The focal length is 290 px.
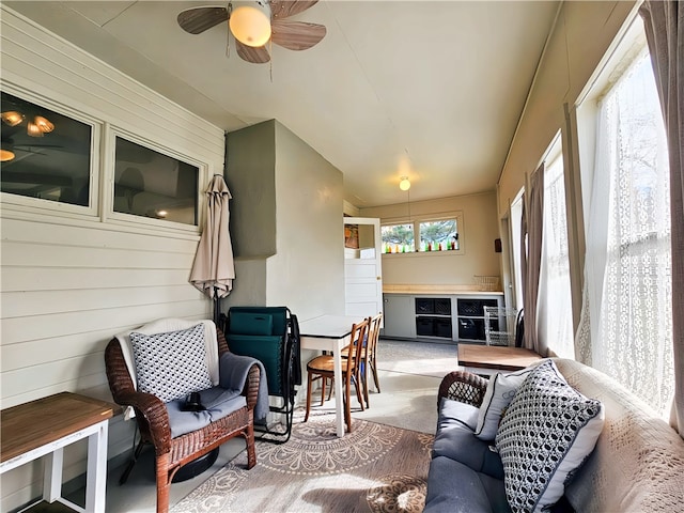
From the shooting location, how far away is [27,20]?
5.47ft

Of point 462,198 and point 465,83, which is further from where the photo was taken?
point 462,198

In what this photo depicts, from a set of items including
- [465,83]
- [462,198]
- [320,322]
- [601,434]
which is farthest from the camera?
[462,198]

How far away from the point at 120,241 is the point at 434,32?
258cm

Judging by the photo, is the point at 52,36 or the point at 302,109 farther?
the point at 302,109

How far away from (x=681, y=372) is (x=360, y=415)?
2.30 metres

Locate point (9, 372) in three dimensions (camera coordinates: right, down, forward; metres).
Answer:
(-1.78, 0.62, 1.53)

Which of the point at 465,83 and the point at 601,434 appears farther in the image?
the point at 465,83

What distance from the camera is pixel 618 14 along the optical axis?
1137mm

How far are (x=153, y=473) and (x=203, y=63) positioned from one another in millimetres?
2851

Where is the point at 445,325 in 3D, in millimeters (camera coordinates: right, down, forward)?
(1873, 1252, 5195)

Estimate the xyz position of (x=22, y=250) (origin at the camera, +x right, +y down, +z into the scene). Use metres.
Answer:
(-1.79, -0.03, 1.60)

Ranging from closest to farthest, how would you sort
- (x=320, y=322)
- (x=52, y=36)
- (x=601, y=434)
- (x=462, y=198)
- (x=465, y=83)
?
(x=601, y=434)
(x=52, y=36)
(x=465, y=83)
(x=320, y=322)
(x=462, y=198)

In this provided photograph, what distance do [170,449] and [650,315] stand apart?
224 centimetres

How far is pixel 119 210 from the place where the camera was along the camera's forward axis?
2.10m

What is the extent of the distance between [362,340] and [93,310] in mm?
2010

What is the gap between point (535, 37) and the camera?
1.91 m

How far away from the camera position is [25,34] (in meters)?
1.66

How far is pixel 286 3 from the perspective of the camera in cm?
151

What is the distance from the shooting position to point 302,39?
169 cm

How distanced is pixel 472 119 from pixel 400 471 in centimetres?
315

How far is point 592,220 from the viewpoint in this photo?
4.59 ft

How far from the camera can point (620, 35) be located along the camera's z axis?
113 cm
